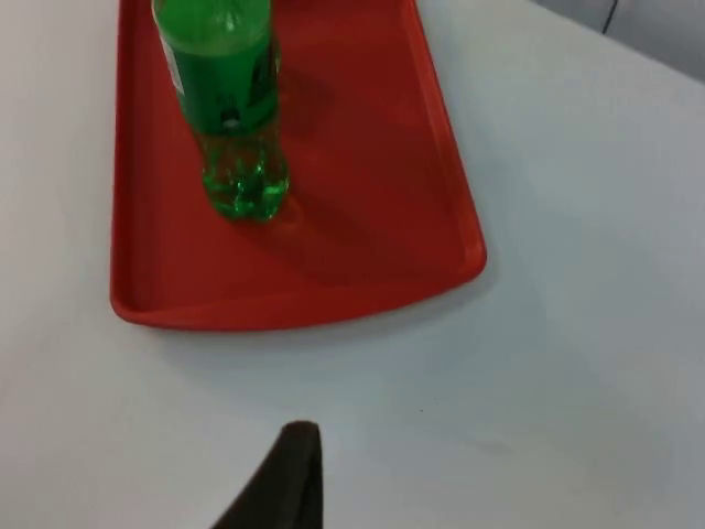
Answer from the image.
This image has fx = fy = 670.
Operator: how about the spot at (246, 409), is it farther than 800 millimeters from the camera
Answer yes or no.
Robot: No.
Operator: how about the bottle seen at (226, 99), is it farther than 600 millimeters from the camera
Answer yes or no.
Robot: No.
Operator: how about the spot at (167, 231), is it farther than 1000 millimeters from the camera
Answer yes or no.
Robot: No.
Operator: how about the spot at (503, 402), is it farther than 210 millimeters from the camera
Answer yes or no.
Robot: Yes.
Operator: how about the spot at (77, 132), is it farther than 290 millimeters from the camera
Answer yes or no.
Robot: Yes.
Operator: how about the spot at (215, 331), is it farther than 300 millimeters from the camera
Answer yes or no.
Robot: Yes.
